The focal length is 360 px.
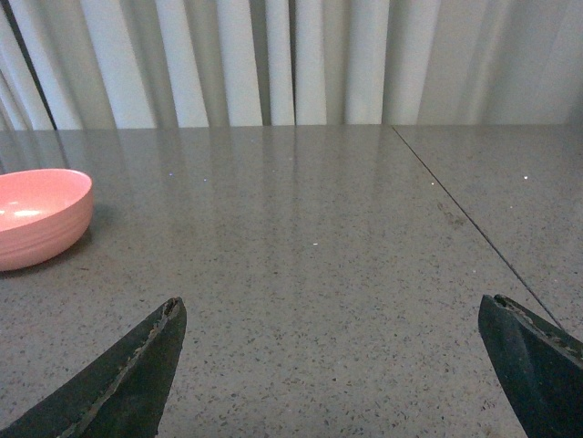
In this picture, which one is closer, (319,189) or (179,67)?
(319,189)

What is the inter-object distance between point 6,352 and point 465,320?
12.19 inches

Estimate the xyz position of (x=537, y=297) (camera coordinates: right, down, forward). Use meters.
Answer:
(0.190, 0.058, 0.278)

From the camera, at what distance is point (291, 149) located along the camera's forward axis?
583 mm

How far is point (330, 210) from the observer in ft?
1.318

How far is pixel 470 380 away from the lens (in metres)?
0.213

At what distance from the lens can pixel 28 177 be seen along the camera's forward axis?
35.9 centimetres

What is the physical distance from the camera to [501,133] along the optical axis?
66.3 centimetres

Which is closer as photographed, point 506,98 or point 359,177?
point 359,177

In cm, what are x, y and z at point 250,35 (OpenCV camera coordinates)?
(-7.1, -31.9, 61.2)

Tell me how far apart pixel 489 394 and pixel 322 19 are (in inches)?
23.45

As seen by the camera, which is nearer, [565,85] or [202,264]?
[202,264]

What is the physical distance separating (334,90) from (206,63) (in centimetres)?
24.2

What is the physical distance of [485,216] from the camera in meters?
0.388

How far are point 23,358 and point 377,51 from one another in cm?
64.5

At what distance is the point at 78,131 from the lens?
2.203ft

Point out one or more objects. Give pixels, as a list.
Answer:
- bowl (41, 218)

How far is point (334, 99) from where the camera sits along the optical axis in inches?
27.49
